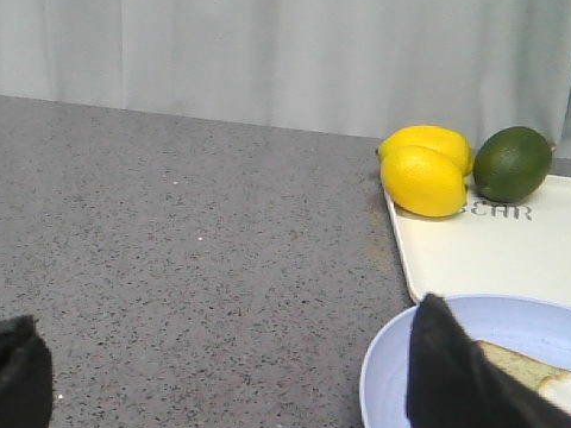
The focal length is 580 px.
Camera distance of the green lime in centimeters? A rough figure will do.
55
What does the green lime measure across in centimeters? A rough figure will do.
6
